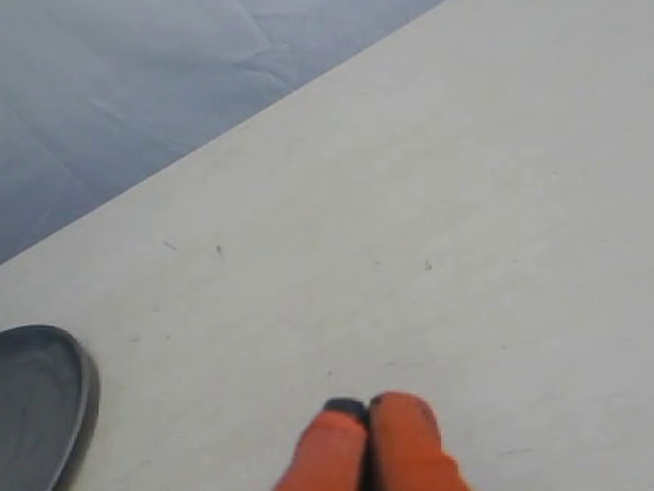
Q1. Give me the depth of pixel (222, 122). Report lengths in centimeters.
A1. 83.8 centimeters

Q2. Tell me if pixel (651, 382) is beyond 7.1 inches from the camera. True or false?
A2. true

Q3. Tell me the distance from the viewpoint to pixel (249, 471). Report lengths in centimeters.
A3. 37.7 centimeters

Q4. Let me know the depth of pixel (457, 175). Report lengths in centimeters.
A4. 47.7 centimeters

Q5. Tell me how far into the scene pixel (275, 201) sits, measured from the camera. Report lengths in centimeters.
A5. 56.7 centimeters

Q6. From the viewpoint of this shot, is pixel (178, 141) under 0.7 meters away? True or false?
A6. false

